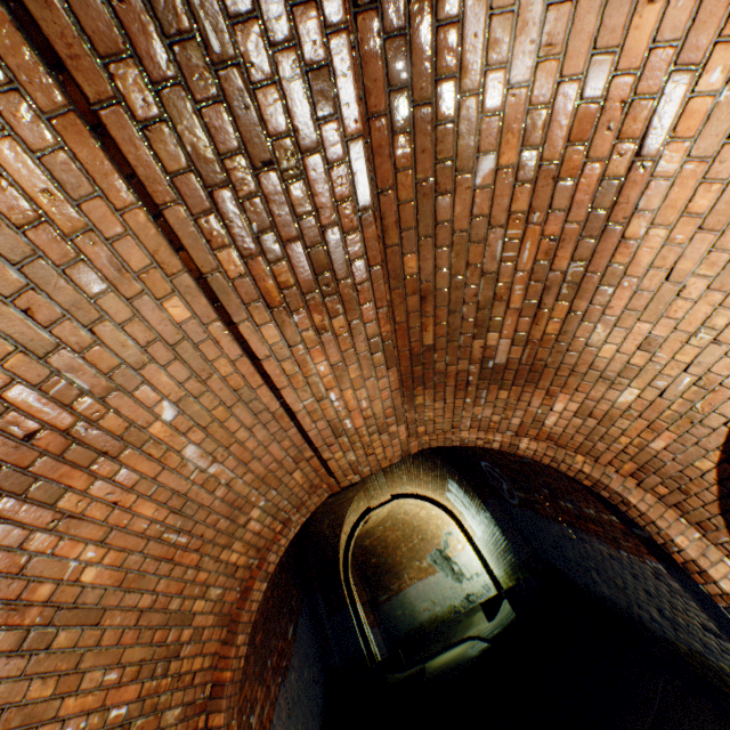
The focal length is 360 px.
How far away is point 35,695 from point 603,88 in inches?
140

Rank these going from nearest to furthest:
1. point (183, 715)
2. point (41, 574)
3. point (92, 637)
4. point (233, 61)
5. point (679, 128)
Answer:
point (233, 61) < point (679, 128) < point (41, 574) < point (92, 637) < point (183, 715)

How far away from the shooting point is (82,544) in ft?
5.93

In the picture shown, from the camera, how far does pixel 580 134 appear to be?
153 cm

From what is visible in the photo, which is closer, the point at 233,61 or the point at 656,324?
the point at 233,61

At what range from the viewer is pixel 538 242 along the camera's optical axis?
6.47 ft

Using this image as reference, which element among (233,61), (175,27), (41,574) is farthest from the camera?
(41,574)

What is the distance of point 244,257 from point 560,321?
6.53 ft

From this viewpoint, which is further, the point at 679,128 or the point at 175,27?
the point at 679,128

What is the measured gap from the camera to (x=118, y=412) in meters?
1.74

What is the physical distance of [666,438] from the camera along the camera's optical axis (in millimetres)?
2762

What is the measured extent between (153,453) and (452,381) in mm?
2254

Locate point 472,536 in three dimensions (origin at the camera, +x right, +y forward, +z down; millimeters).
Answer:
(3581, 12125, 5703)

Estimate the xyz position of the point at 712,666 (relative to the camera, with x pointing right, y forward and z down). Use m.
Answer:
(3.60, 3.79, 3.13)

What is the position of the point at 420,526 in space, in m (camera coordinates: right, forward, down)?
(2.32, 15.30, 6.76)

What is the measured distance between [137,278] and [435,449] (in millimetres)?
8357

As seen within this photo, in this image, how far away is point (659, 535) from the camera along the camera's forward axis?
3244 millimetres

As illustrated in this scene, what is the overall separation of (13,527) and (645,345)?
134 inches

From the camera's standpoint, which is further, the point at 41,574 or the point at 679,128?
the point at 41,574

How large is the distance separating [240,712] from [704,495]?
15.2ft

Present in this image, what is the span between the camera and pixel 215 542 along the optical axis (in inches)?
110

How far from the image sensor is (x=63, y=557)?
1.73 metres

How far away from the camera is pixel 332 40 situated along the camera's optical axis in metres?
1.16
